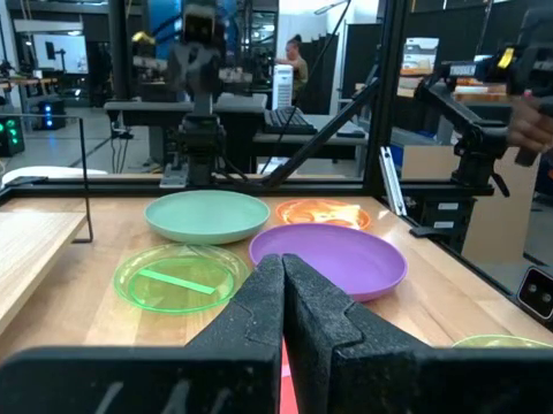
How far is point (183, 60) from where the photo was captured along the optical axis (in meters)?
0.488

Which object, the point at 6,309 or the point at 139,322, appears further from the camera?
the point at 139,322

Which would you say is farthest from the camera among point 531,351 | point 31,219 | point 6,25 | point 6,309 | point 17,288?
point 6,25

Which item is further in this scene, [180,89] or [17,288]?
[180,89]

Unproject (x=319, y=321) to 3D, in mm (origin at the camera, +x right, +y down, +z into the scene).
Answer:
(8, 21, 68)

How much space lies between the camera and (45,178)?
0.728 meters

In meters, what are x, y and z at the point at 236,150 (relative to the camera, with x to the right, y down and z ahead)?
(-0.115, -0.162, 1.058)

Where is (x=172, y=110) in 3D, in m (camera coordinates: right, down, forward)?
(-0.285, -0.262, 0.999)

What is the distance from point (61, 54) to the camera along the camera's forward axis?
4.225 meters

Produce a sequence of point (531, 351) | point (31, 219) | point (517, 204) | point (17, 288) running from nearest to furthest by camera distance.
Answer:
point (531, 351)
point (17, 288)
point (31, 219)
point (517, 204)

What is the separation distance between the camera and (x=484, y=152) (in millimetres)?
820

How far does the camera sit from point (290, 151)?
3.470 feet

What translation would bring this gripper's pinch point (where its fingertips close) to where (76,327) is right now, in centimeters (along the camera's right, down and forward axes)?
(-19.5, 9.7, 23.4)

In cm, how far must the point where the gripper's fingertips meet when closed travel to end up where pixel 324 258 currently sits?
40.7

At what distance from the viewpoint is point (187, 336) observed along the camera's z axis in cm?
34.5

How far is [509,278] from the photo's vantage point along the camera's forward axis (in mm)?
2322

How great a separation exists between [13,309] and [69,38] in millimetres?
4963

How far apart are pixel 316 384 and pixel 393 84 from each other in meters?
0.762

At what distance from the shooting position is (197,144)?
2.361 ft

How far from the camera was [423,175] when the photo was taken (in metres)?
2.205

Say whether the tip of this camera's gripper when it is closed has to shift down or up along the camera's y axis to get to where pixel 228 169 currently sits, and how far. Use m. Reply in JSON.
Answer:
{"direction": "up", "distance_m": 0.102}

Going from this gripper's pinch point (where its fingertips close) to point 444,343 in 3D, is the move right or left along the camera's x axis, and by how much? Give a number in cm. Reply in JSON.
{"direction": "right", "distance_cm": 15.7}

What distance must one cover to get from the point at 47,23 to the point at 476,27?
14.488 ft

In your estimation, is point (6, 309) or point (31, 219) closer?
point (6, 309)

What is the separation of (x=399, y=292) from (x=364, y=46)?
3.916 m

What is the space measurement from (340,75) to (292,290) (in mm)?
4418

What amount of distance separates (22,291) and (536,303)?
1.676 ft
